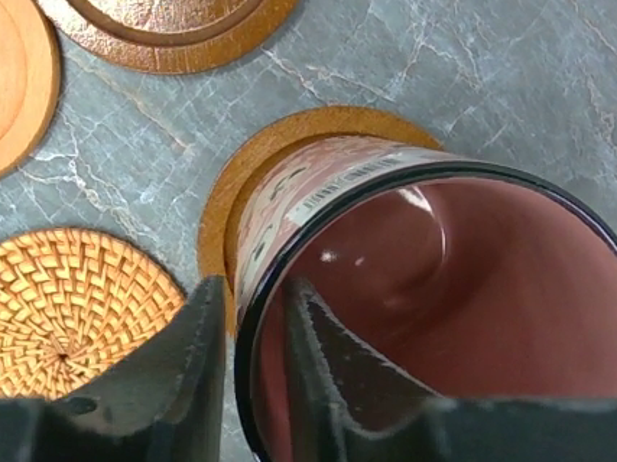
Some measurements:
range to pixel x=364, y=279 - 0.243 metres
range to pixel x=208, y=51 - 0.221 metres
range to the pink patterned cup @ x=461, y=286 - 0.222 metres
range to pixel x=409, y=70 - 0.241 metres
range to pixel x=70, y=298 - 0.239 metres
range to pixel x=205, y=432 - 0.083 metres
